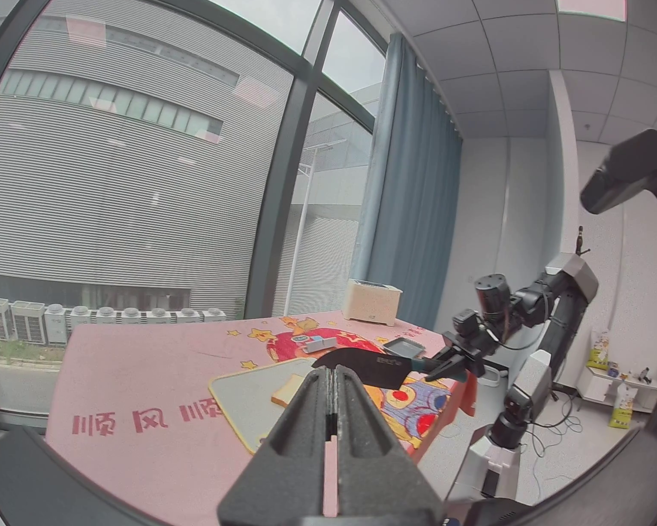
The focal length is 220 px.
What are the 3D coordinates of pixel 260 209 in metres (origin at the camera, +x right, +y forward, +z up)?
(-0.349, 1.112, 0.278)

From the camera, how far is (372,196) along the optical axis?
1.342m

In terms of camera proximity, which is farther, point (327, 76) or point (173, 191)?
point (327, 76)

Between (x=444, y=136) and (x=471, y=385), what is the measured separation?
2.466m

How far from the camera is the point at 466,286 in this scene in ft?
8.486

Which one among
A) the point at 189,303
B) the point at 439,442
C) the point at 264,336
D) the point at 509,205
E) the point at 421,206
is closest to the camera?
the point at 264,336

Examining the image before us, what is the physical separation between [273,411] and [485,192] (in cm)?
322.9

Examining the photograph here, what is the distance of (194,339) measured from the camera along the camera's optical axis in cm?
48.9

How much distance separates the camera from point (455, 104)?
2045mm

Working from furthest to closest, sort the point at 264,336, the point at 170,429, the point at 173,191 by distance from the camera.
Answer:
the point at 173,191 → the point at 264,336 → the point at 170,429

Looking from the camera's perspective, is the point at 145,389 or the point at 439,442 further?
the point at 439,442

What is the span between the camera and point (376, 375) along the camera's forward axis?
1.138 ft

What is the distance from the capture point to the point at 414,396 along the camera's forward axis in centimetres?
44.7

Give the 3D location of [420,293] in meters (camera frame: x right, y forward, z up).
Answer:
(0.952, 2.218, -0.315)

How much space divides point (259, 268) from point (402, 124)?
4.407 feet

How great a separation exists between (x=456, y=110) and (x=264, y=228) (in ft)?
8.915

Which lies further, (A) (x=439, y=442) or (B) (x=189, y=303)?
(A) (x=439, y=442)

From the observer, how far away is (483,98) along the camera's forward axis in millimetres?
1773

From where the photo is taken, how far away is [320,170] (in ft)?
4.302

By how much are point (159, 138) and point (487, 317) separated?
1.196m

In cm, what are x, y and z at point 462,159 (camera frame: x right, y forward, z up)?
(187.5, 265.9, 142.3)

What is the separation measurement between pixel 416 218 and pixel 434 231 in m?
0.521

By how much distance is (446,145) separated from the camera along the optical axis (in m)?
2.207
